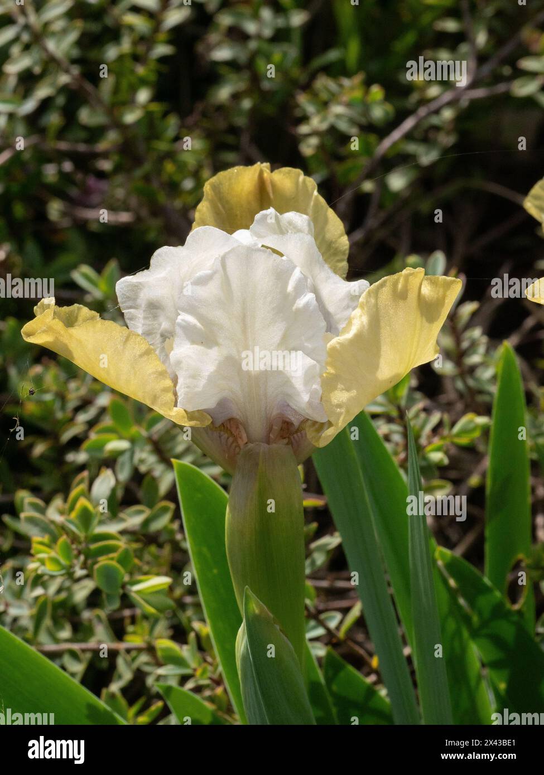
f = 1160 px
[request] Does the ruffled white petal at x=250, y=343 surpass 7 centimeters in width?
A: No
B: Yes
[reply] A
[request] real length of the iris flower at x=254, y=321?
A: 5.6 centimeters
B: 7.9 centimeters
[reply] B
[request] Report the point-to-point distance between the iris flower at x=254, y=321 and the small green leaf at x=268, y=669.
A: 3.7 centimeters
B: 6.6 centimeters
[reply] B
